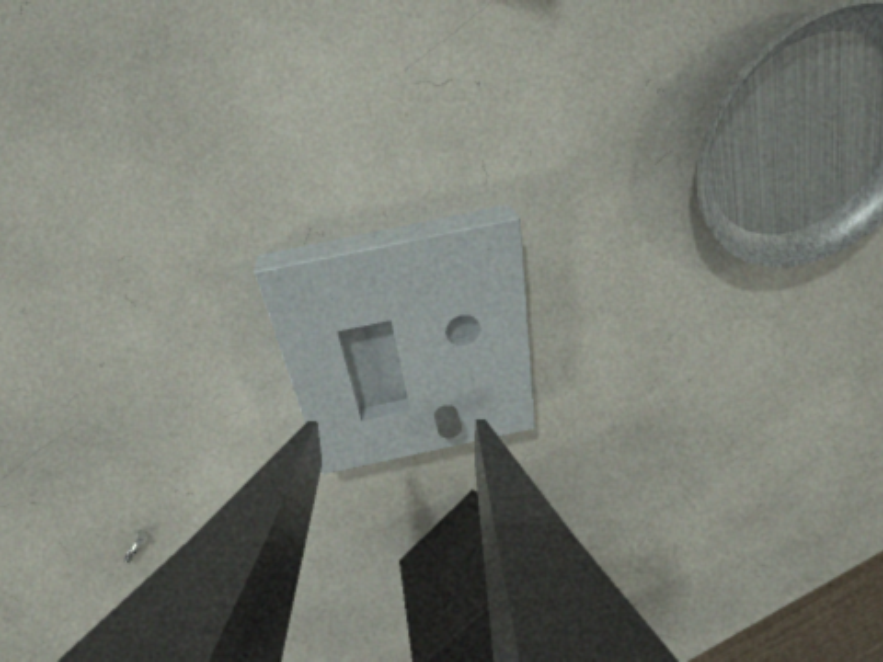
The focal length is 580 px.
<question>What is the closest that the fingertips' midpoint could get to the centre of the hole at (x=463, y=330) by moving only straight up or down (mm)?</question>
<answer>28</answer>
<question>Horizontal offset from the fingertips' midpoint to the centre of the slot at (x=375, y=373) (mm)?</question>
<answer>11</answer>
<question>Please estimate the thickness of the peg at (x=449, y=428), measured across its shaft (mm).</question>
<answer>9</answer>
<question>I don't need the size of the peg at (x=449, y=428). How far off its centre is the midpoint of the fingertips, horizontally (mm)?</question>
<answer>39</answer>
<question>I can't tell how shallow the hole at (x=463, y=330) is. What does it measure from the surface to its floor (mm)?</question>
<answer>5</answer>
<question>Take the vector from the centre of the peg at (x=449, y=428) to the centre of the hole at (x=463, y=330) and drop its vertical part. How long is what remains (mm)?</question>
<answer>36</answer>
